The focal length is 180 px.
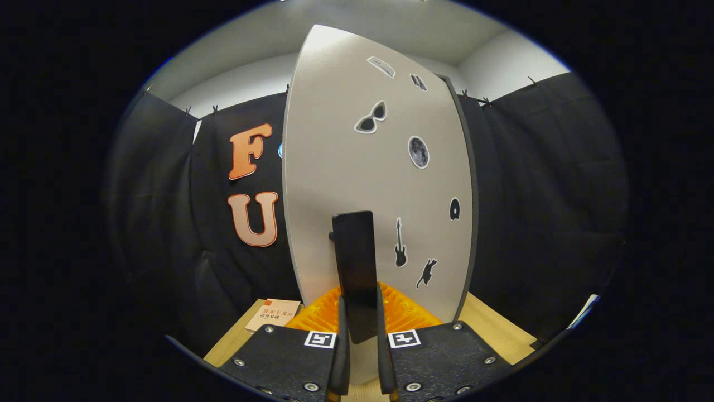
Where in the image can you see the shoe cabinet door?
[357, 167]

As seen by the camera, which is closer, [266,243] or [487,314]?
[487,314]

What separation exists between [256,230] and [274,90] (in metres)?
1.07

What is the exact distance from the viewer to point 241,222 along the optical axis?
2.428 ft

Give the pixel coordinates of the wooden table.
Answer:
(496,329)

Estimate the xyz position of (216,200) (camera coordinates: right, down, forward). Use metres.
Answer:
(-0.763, -0.050, 0.739)

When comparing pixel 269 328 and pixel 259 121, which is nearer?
pixel 269 328

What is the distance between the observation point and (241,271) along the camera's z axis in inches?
28.88

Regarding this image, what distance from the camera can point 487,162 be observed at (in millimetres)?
822

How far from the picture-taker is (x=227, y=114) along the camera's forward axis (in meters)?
0.80

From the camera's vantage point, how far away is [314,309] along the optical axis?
0.327ft

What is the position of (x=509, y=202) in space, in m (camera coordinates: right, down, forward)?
(0.836, -0.035, 0.792)

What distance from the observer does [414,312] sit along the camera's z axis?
9.1cm

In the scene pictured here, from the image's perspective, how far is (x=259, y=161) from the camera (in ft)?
2.51

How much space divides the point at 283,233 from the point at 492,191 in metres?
1.10

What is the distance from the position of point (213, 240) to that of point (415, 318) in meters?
1.04

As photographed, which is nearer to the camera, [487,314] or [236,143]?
[487,314]

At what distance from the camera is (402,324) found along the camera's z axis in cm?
8.1

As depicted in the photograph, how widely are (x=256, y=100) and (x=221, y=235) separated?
951 mm
